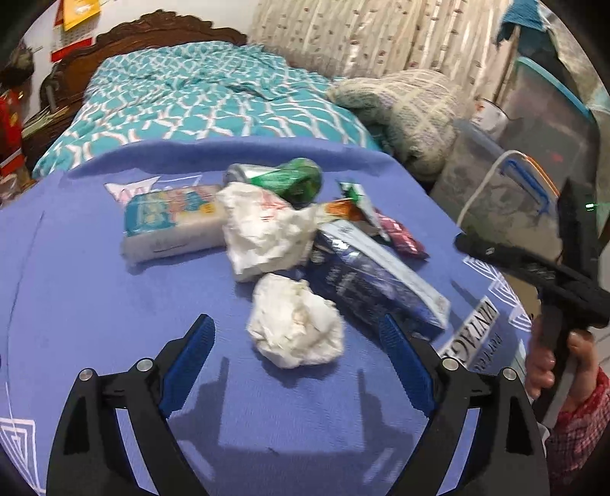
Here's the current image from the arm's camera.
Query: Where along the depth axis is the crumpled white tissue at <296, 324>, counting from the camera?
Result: Maybe 0.129 m.
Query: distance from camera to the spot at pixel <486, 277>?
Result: 0.280 m or so.
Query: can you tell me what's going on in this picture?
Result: a gripper's two blue-padded fingers are reaching toward a pile of crumpled paper, a crushed can and some packaging, while a hand on the right holds another black gripper-like device and a bed sits in the background.
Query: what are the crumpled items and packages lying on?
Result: they're on a flat surface covered with a blue-purple cloth.
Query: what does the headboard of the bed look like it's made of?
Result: it looks like dark carved wood.
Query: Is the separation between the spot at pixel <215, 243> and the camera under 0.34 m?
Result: yes
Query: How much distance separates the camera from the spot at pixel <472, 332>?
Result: 0.200 m, roughly.
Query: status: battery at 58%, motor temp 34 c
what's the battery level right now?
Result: the battery is at 58%.
